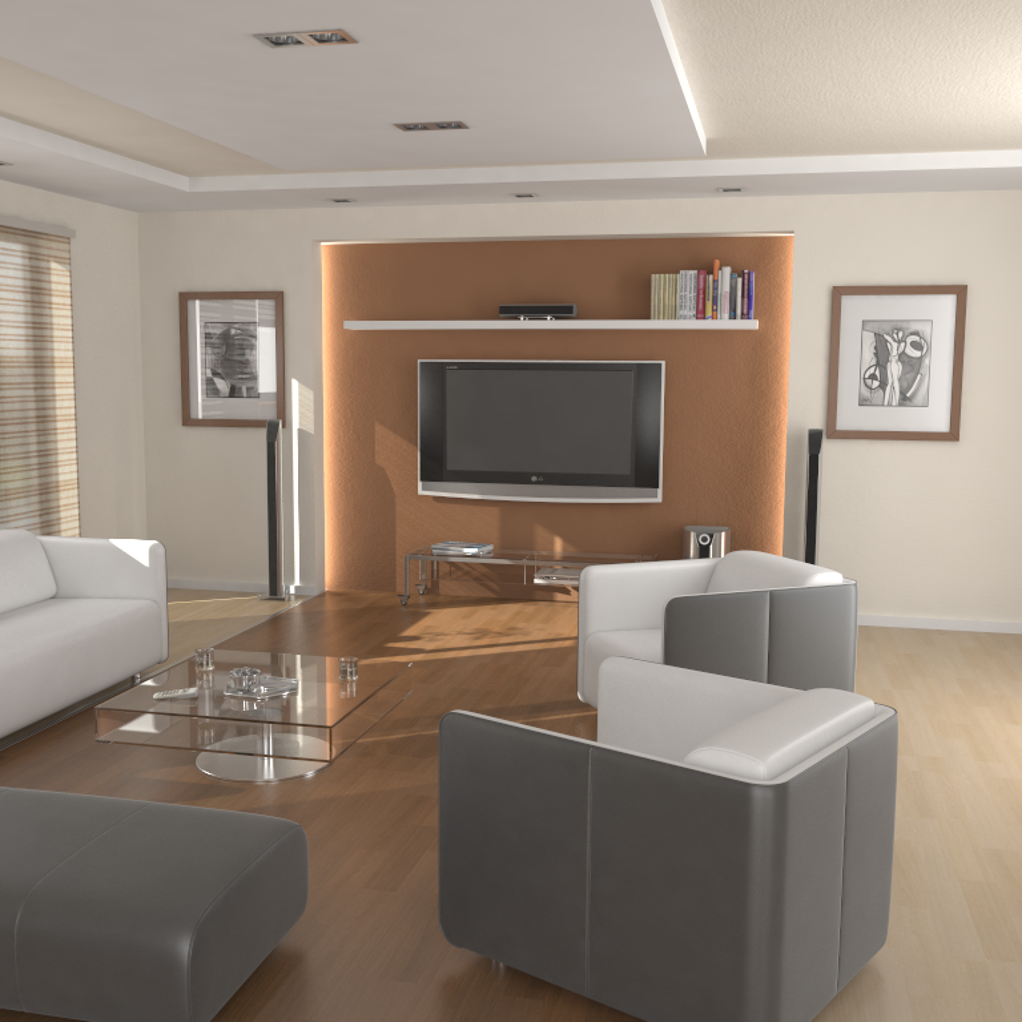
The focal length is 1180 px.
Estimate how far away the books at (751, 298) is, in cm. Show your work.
Opposite edges: (752, 271), (750, 319)
Physical span ≈ 29.5 cm
Apparent span = √((752 − 750)² + (319 − 271)²) = 48 px
Depth = focal length × physical span ÷ apparent span = 1180 × 29.5 ÷ 48 = 725.2 cm
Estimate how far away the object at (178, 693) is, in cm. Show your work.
Opposite edges: (152, 697), (198, 691)
Physical span ≈ 16.9 cm
Apparent span = √((198 − 152)² + (697 − 691)²) = 46 px
Depth = focal length × physical span ÷ apparent span = 1180 × 16.9 ÷ 46 = 433.5 cm
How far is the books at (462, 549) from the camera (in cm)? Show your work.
Opposite edges: (431, 547), (493, 550)
Physical span ≈ 39.6 cm
Apparent span = √((493 − 431)² + (550 − 547)²) = 62 px
Depth = focal length × physical span ÷ apparent span = 1180 × 39.6 ÷ 62 = 753.7 cm
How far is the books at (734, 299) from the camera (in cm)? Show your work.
Opposite edges: (736, 273), (733, 319)
Physical span ≈ 28.0 cm
Apparent span = √((736 − 733)² + (319 − 273)²) = 46 px
Depth = focal length × physical span ÷ apparent span = 1180 × 28.0 ÷ 46 = 718.3 cm
